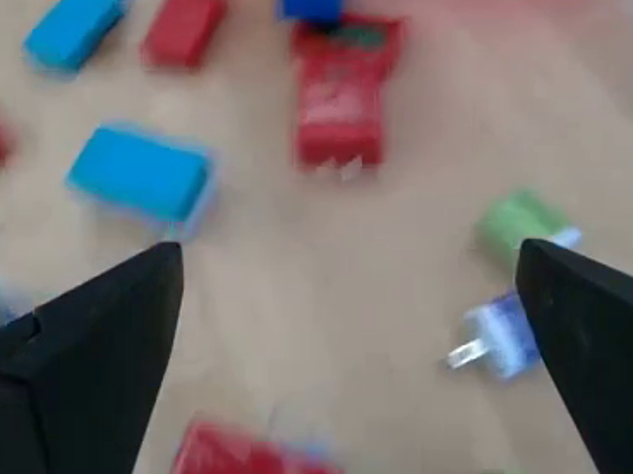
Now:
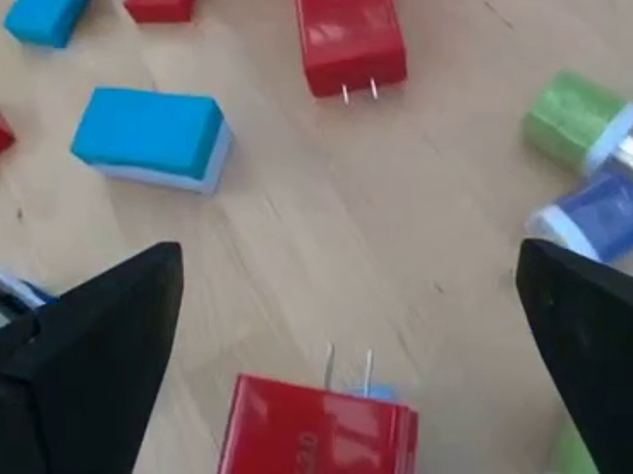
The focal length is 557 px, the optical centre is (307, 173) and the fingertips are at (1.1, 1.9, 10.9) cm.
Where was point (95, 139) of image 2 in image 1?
[90, 170]
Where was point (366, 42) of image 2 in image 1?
[352, 124]
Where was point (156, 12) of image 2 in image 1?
[166, 62]
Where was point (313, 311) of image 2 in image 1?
[262, 365]
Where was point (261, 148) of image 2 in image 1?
[242, 206]
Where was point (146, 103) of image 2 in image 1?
[144, 145]
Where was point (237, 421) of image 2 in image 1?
[181, 466]
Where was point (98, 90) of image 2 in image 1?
[103, 123]
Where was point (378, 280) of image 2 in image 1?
[326, 348]
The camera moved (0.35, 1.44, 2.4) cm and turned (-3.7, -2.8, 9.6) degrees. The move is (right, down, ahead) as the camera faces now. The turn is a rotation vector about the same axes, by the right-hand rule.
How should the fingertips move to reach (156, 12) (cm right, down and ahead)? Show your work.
In image 1: (166, 62)
Lens distortion: small
Corrected for the turn = (166, 62) rotated by (3.7, 2.8, -9.6) degrees = (173, 49)
Parallax in y = 49 - 12 = 37 px
Pixels from centre = 49 - 173 = -124 px
Depth = (focal length × move down - pixels from centre × move ahead) / parallax = (557 × 1.44 - (-124) × 2.4) / 37 = (802.08 - (-297.6)) / 37 = 1099.68 / 37 = 29.7 cm
Right of the camera = (x - centre x) × depth / focal length = (156 - 307) × 29.7 / 557 = -8.1 cm
Down from the camera = (y - centre y) × depth / focal length = (12 - 173) × 29.7 / 557 = -8.6 cm
From the fingertips = (right, down, depth) - fingertips = (-8.1, -8.6, 29.7) - (1.1, 1.9, 10.9) = (-9.2, -10.5, 18.8) cm
Would the fingertips close on that exact spot? no
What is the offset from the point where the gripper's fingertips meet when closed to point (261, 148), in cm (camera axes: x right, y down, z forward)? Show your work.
In image 1: (242, 206)
Lens distortion: small
Corrected for the turn = (242, 206) rotated by (3.7, 2.8, -9.6) degrees = (273, 178)
Parallax in y = 178 - 148 = 30 px
Pixels from centre = 178 - 173 = 5 px
Depth = (focal length × move down - pixels from centre × move ahead) / parallax = (557 × 1.44 - 5 × 2.4) / 30 = (802.08 - 12) / 30 = 790.08 / 30 = 26.3 cm
Right of the camera = (x - centre x) × depth / focal length = (261 - 307) × 26.3 / 557 = -2.2 cm
Down from the camera = (y - centre y) × depth / focal length = (148 - 173) × 26.3 / 557 = -1.2 cm
From the fingertips = (right, down, depth) - fingertips = (-2.2, -1.2, 26.3) - (1.1, 1.9, 10.9) = (-3.3, -3.1, 15.4) cm
Would the fingertips close on that exact spot? no
